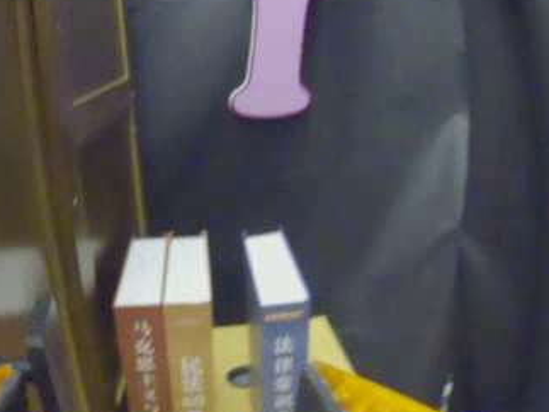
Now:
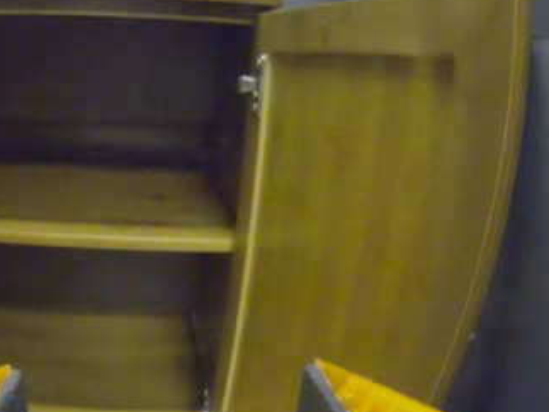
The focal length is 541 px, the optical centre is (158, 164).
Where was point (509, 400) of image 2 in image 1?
[548, 386]
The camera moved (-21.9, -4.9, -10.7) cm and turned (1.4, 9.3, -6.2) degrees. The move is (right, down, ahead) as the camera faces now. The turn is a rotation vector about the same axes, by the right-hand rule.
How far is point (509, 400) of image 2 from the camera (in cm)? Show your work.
In image 1: (548, 386)
Lens distortion: too large to triangulate
Estimated depth ≈ 75.3 cm
